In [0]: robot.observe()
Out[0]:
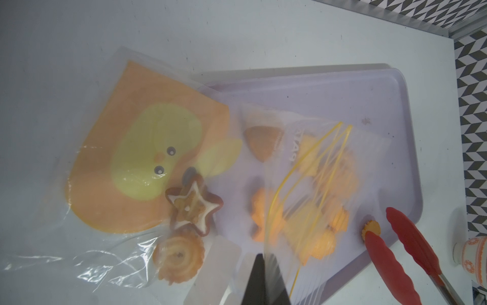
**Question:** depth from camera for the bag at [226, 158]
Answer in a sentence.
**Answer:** In this image, the depth of the bag at [226, 158] is roughly 7.2 in.

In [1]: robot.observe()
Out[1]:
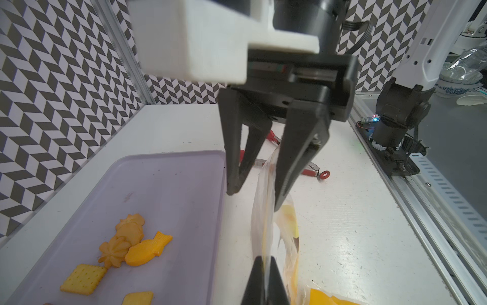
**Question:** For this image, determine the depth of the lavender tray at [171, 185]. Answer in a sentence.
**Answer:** The distance between the lens and the lavender tray at [171, 185] is 14.1 in.

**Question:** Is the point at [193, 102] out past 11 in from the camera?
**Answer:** yes

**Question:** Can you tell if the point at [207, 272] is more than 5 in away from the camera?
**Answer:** yes

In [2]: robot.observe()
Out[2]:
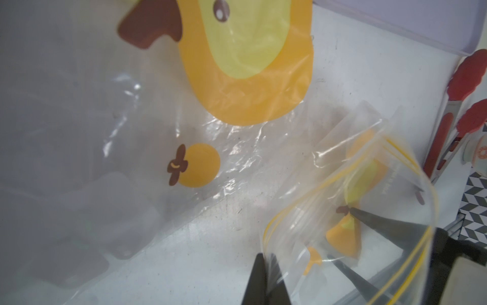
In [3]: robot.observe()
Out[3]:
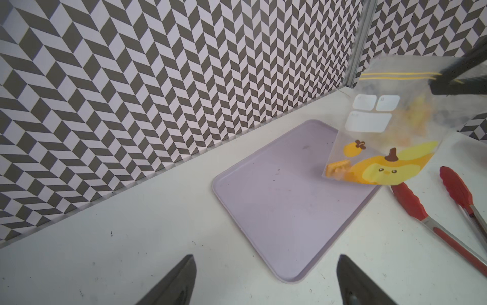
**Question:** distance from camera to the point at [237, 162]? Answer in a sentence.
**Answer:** The camera is separated from the point at [237, 162] by 18.0 in.

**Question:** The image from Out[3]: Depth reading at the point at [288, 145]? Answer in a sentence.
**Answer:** Looking through the camera, the point at [288, 145] is about 19.4 in away.

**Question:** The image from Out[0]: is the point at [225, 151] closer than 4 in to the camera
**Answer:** no

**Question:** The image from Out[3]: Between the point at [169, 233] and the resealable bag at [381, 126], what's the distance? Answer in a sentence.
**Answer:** The distance of the point at [169, 233] from the resealable bag at [381, 126] is about 16.4 in.

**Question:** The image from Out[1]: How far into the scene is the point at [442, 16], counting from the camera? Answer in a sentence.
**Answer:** The picture puts the point at [442, 16] at a depth of 10.3 in.

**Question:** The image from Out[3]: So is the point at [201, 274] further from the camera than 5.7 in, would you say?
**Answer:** yes

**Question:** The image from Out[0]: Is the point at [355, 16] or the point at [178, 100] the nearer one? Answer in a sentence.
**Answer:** Checking the point at [355, 16] against the point at [178, 100], the one with less depth is the point at [178, 100].

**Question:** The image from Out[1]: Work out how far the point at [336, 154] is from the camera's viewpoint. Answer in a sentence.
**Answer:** The point at [336, 154] has a depth from the camera of 16.1 in.

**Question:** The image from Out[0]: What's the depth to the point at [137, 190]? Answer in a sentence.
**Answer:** Relative to the camera, the point at [137, 190] sits at a depth of 5.8 in.

